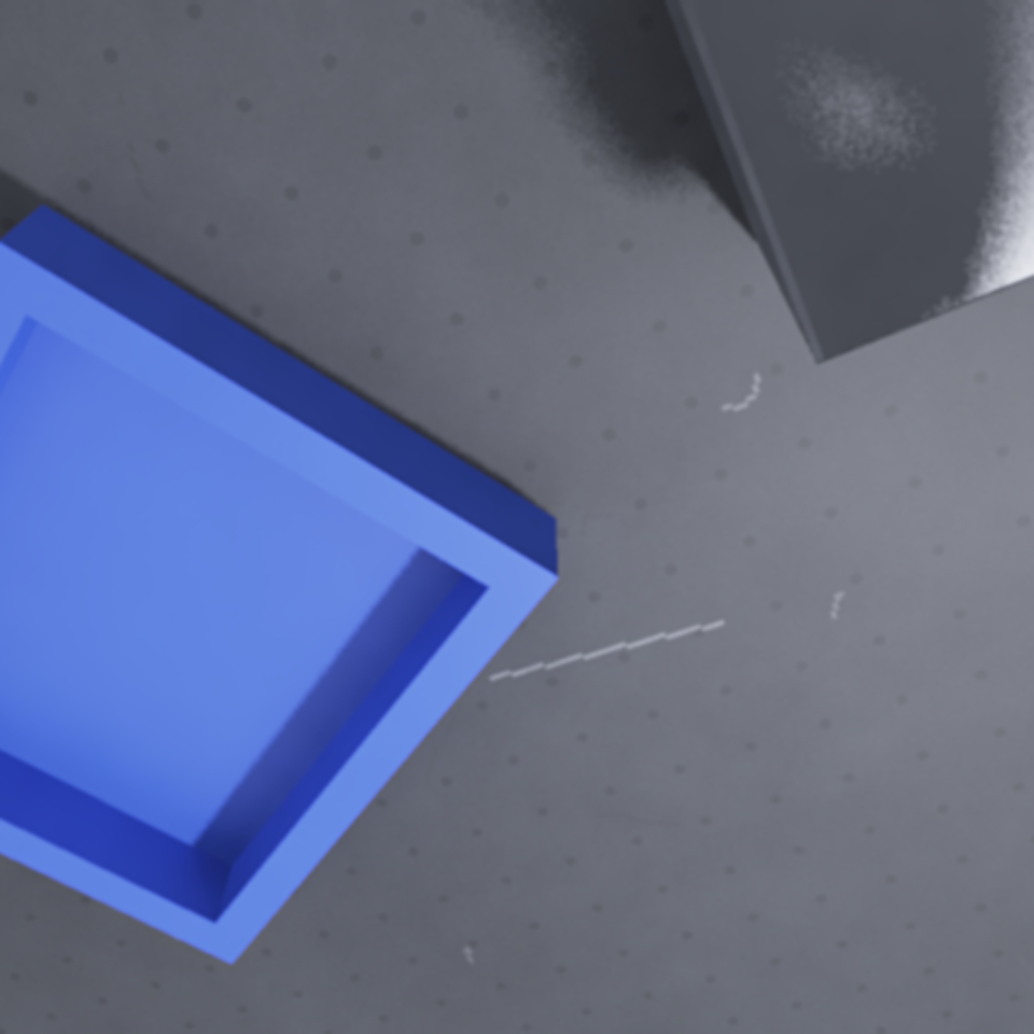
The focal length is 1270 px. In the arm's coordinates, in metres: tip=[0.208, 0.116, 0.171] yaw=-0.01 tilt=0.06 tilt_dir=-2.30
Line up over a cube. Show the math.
Cube: pixel (951, 143)
Spot straight below the gripper: (495, 370)
Gap right in the picture ≈ 0.043 m
Gap up in the picture ≈ 0.041 m
Picture right, in the arm's axes = (cos(yaw), sin(yaw)) = (cos(-0.01), sin(-0.01)) = (1.000, -0.010)
Picture up, in the arm's axes = (-sin(yaw), cos(yaw)) = (0.010, 1.000)
Move = gap right × picture right + gap up × picture up = 0.043 × (1.000, -0.010) + 0.041 × (0.010, 1.000) = (0.043, 0.041) m
New position = tip + move = (0.208, 0.116) + (0.043, 0.041) = (0.251, 0.157) m
Distance to move = √(0.043² + 0.041²) = 0.059 m
Lined up already (within 0.02 m)? 0.059 ≥ 0.02, so no
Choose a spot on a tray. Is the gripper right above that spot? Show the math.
Tray: pixel (160, 593)
Spot straight below the gripper: (495, 370)
Gap right in the picture ≈ -0.052 m
Gap up in the picture ≈ -0.038 m
Picture right, in the arm's axes = (cos(yaw), sin(yaw)) = (cos(-0.01), sin(-0.01)) = (1.000, -0.010)
Picture up, in the arm's axes = (-sin(yaw), cos(yaw)) = (0.010, 1.000)
Move = gap right × picture right + gap up × picture up = -0.052 × (1.000, -0.010) + (-0.038) × (0.010, 1.000) = (-0.052, -0.037) m
New position = tip + move = (0.208, 0.116) + (-0.052, -0.037) = (0.156, 0.079) m
Distance to move = √((-0.052)² + (-0.037)²) = 0.064 m
Lined up (within 0.02 m)? 0.064 ≥ 0.02, so no
